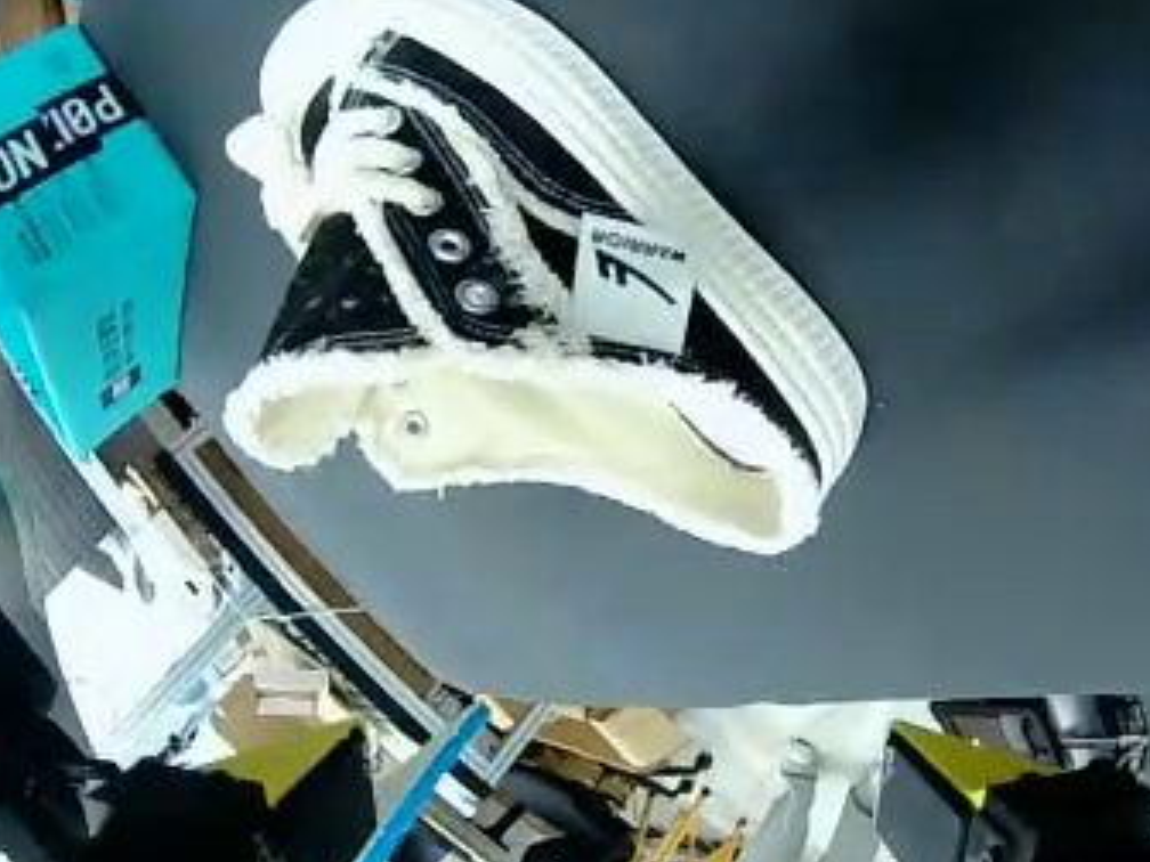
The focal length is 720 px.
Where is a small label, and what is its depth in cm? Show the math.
Position in the image: (631, 271)
Edges: (577, 272), (694, 299)
Apparent span = sqrt((694 - 577)^2 + (299 - 272)^2) = 120 px
Actual span ≈ 3.4 cm
Depth = focal length * actual span / apparent span = 720 * 3.4 / 120 = 20.4 cm
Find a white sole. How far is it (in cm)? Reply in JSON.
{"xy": [456, 15], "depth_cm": 19.3}
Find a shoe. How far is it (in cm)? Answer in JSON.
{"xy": [525, 302], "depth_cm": 18.1}
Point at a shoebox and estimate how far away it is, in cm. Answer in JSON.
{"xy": [70, 203], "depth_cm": 34.3}
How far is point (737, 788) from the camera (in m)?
2.59
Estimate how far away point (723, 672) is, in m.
0.40
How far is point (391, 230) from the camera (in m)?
0.18
